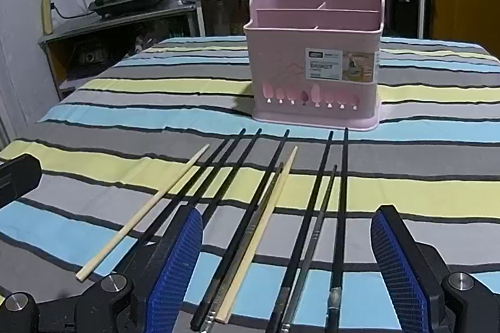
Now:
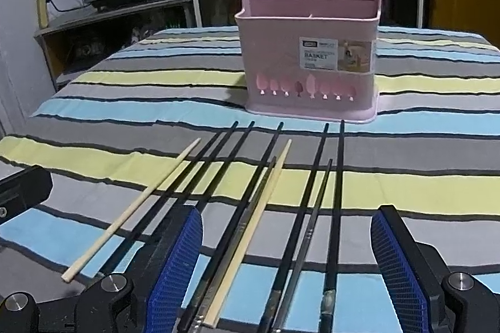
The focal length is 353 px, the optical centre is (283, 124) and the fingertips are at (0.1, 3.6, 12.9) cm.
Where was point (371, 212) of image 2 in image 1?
[371, 214]
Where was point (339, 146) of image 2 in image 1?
[343, 152]
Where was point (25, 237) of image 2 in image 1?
[36, 238]
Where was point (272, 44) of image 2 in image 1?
[278, 55]
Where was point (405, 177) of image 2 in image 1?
[406, 182]
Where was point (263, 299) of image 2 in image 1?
[273, 295]
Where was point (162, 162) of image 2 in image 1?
[172, 167]
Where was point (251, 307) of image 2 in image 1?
[261, 303]
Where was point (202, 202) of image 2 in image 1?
[212, 205]
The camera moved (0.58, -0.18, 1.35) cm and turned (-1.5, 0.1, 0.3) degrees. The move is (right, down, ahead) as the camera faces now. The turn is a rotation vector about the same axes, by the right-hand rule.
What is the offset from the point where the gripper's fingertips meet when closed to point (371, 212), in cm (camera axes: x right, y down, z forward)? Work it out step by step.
Same point in image 1: (371, 214)
Lens distortion: small
With the camera's turn undone = (371, 214) rotated by (1.5, -0.1, -0.3) degrees = (370, 204)
Disparity in y = 204 - 212 = -8 px, too small to triangulate
Estimated depth ~ 25.1 cm
Right of the camera ~ 6.5 cm
Down from the camera ~ 6.5 cm
Offset = (right, down, depth) - fingertips = (6.5, 6.5, 25.1) - (0.1, 3.6, 12.9) = (6.4, 2.9, 12.2) cm
Between the fingers? no
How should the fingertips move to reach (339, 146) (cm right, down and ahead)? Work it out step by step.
Same point in image 1: (343, 152)
Lens distortion: small
With the camera's turn undone = (343, 152) rotated by (1.5, -0.1, -0.3) degrees = (342, 142)
Disparity in y = 142 - 146 = -4 px, too small to triangulate
Estimated depth ~ 32.6 cm
Right of the camera = (x - centre x) * depth / focal length = (339 - 283) * 32.6 / 353 = 5.2 cm
Down from the camera = (y - centre y) * depth / focal length = (146 - 124) * 32.6 / 353 = 2.0 cm
Offset = (right, down, depth) - fingertips = (5.2, 2.0, 32.6) - (0.1, 3.6, 12.9) = (5.1, -1.6, 19.7) cm
Between the fingers? no
